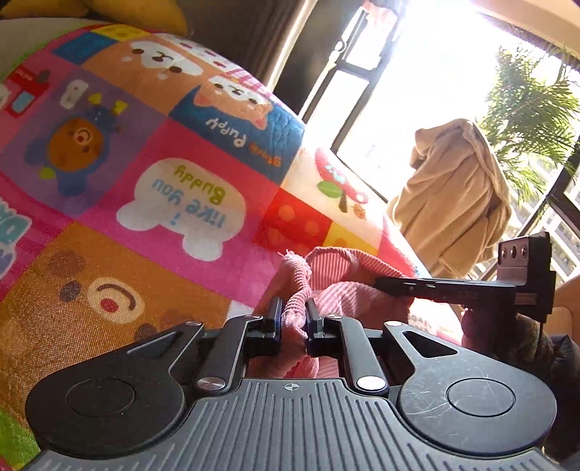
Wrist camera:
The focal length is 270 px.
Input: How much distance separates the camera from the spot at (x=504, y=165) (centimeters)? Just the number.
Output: 133.9
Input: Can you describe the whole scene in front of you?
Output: I see a pink striped cloth being held up by my gripper and a second black gripper over a brightly coloured mat printed with cartoon animals. A tan cloth is draped in the background beside large, bright windows. There are green palm-like leaves on the right and yellow cushions at the upper left.
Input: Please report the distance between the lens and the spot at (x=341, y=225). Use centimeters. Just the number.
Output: 41.7
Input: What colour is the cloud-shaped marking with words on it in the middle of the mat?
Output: White
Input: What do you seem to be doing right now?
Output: Handling a pink cloth, perhaps folding it
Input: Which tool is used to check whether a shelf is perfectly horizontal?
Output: A spirit level
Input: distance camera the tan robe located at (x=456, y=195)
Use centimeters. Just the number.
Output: 81.3
